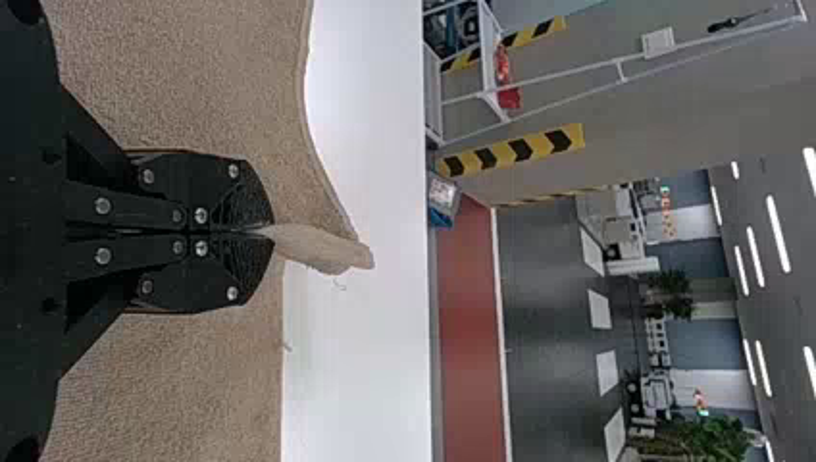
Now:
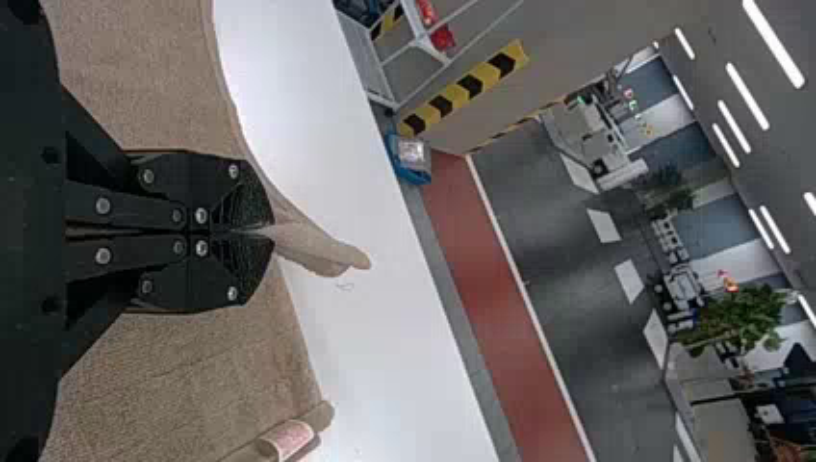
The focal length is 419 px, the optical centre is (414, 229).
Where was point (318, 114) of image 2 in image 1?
[376, 224]
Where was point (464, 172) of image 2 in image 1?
[485, 224]
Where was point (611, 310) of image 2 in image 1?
[579, 397]
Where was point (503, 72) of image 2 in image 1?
[556, 148]
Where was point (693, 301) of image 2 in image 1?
[662, 412]
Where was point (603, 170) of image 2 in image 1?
[616, 255]
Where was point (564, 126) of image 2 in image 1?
[593, 203]
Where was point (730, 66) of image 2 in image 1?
[770, 199]
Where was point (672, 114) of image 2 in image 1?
[699, 222]
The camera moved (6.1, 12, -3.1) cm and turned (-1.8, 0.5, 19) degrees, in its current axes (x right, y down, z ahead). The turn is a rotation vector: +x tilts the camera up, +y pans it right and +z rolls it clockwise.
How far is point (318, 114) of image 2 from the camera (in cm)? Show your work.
Same point in image 1: (376, 224)
Lens distortion: small
Corrected for the turn = (376, 224) rotated by (1.8, -0.5, -19) degrees = (371, 224)
Shift in y = 224 - 114 = 110 px
Pixels from centre = 224 - 229 = -5 px
Depth = (focal length * move down - pixels from centre * move ahead) / shift = (419 * 12 - (-5) * (-3.1)) / 110 = (5028 - 15.5) / 110 = 5012.5 / 110 = 45.6 cm
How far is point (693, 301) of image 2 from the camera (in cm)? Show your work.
Same point in image 1: (662, 412)
Lens distortion: small
Corrected for the turn = (662, 412) rotated by (1.8, -0.5, -19) degrees = (698, 308)
Shift in y = 308 - 301 = 7 px, too small to triangulate
Estimated depth ≈ 772.5 cm
